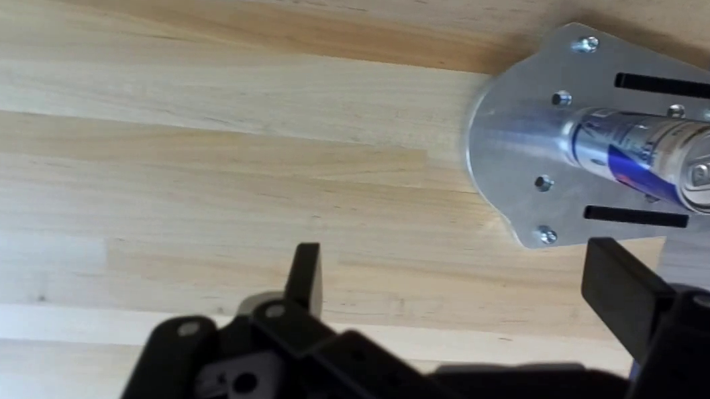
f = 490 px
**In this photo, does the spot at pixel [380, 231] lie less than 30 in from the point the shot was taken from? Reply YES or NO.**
YES

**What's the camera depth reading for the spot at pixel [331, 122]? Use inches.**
16.3 in

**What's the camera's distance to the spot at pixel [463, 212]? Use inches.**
17.4 in

